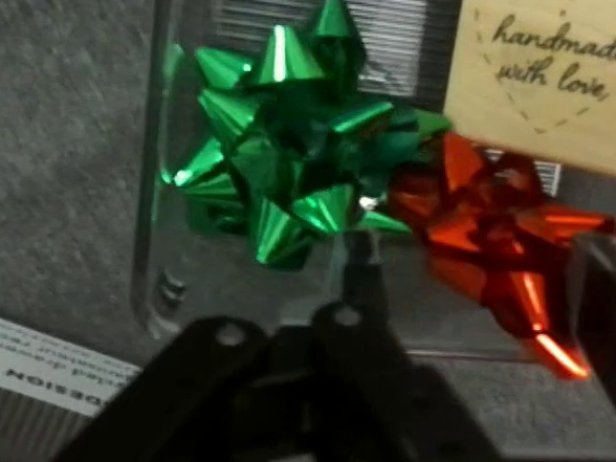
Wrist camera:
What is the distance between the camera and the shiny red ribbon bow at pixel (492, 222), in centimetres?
Close to 17.4 centimetres.
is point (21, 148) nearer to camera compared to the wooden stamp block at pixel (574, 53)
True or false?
false
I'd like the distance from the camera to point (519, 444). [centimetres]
Somewhere near 24.9 centimetres.
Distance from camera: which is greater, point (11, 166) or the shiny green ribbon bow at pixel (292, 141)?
Probably point (11, 166).
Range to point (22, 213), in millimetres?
Looks like 210 millimetres.
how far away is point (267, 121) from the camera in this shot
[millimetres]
175 millimetres or so.
